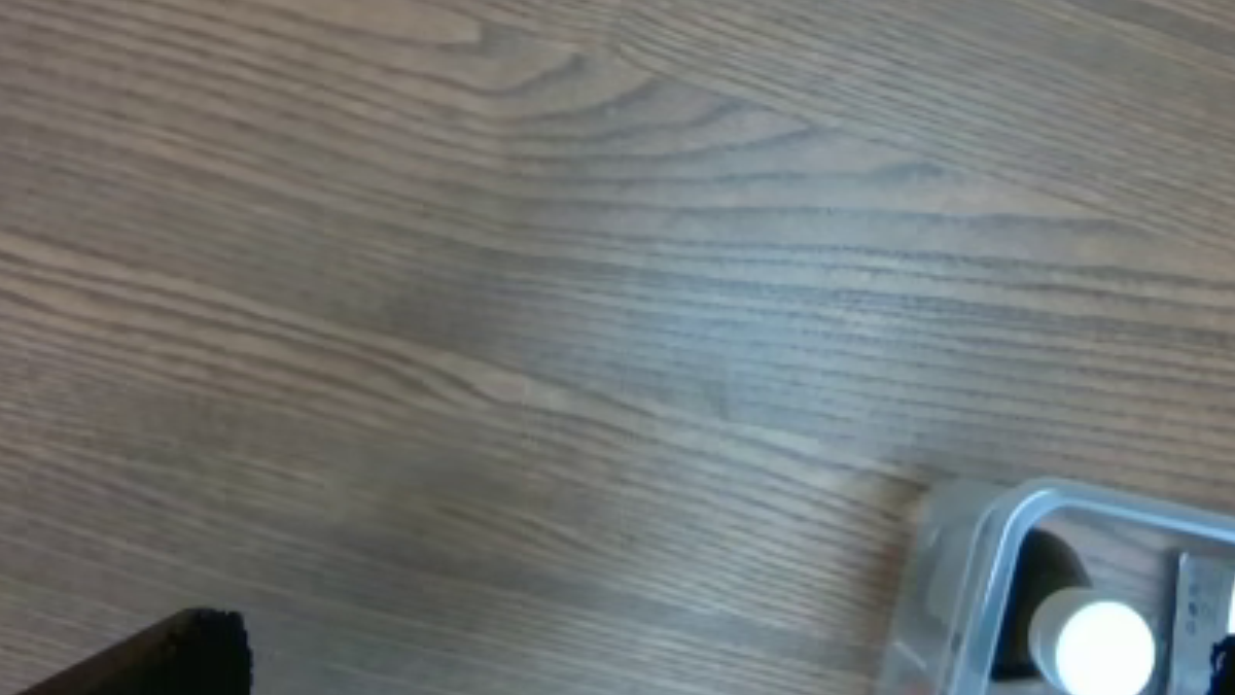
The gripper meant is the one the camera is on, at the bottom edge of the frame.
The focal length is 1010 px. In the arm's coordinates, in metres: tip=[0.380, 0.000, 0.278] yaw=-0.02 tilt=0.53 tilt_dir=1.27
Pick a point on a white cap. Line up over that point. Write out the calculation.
White cap: pixel (1094, 647)
Where the gripper would land: (596, 444)
Offset right in the image ≈ 0.135 m
Offset up in the image ≈ -0.048 m
Image right, in the arm's axes = (cos(yaw), sin(yaw)) = (cos(-0.02), sin(-0.02)) = (1.000, -0.020)
Image up, in the arm's axes = (-sin(yaw), cos(yaw)) = (0.020, 1.000)
Move = offset right × image right + offset up × image up = 0.135 × (1.000, -0.020) + (-0.048) × (0.020, 1.000) = (0.134, -0.051) m
Target = tip + move = (0.380, 0.000) + (0.134, -0.051) = (0.514, -0.051) m
Length of the move = √(0.134² + (-0.051)²) = 0.143 m
Lined up to begin with (within 0.02 m)? 0.143 ≥ 0.02, so no
